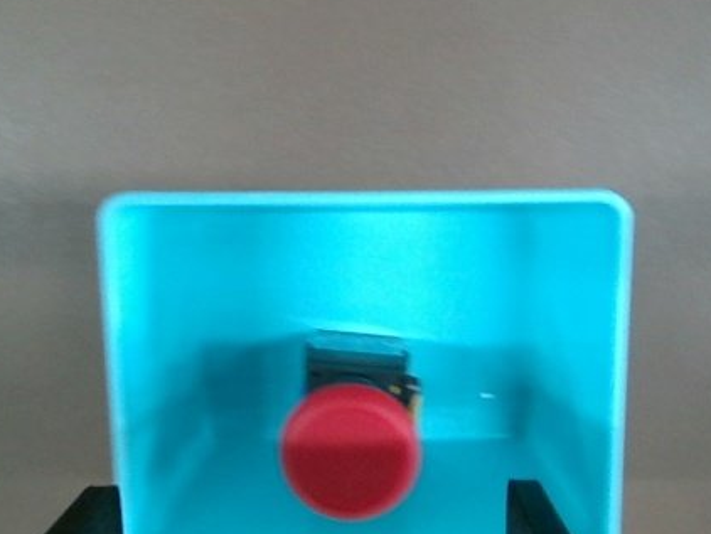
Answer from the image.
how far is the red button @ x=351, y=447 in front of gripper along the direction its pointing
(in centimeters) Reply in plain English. Moving straight along its axis, the tool tip reaches the level of the red button @ x=351, y=447 after 2.3 centimeters.
